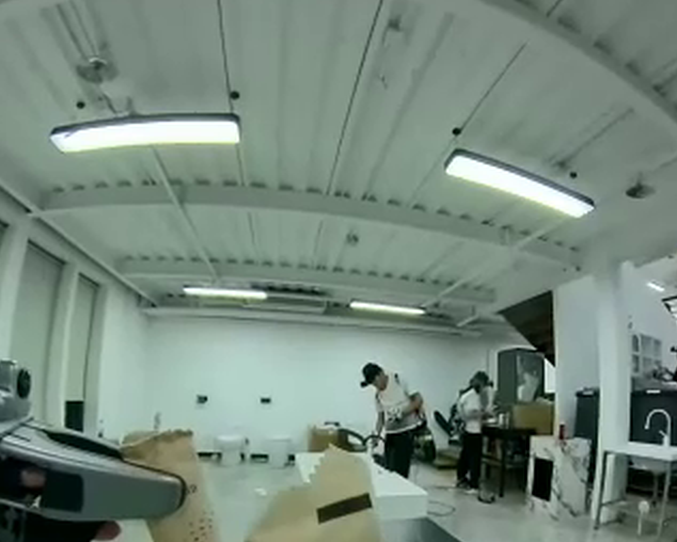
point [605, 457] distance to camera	2170mm
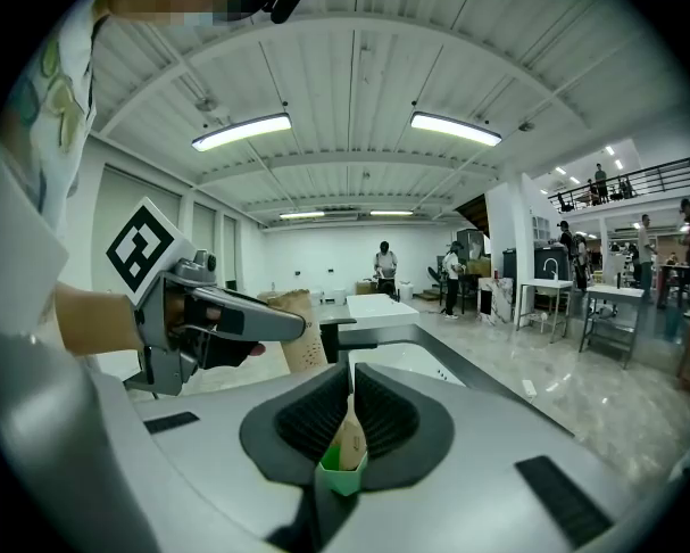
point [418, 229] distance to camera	5242mm
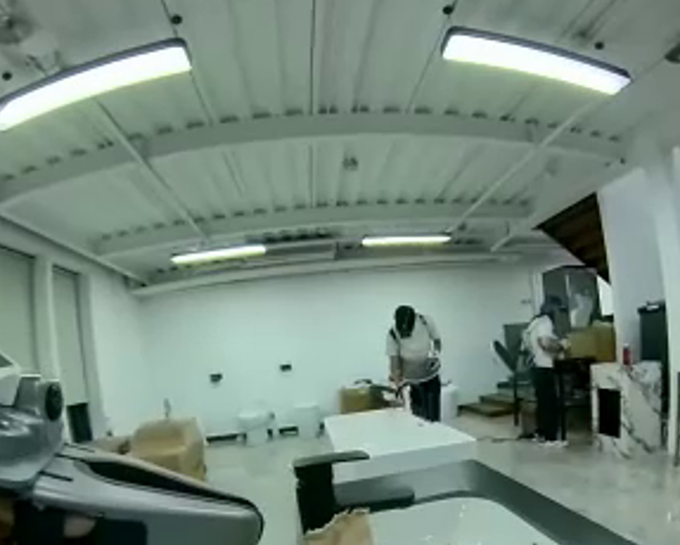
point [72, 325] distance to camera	4190mm
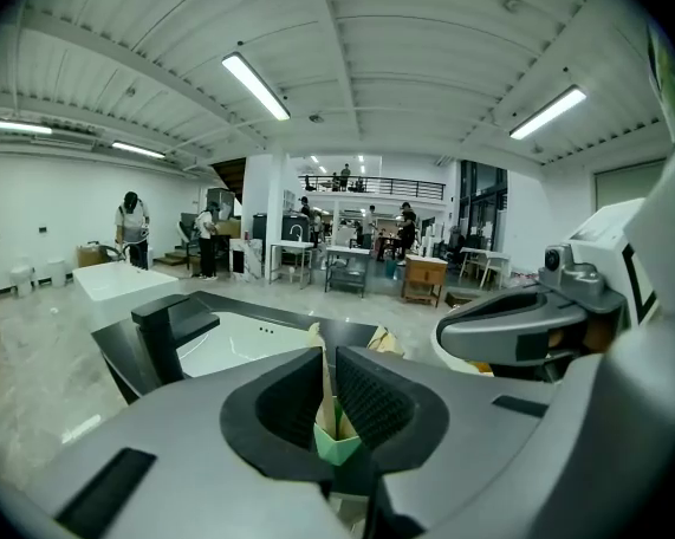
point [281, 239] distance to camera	3628mm
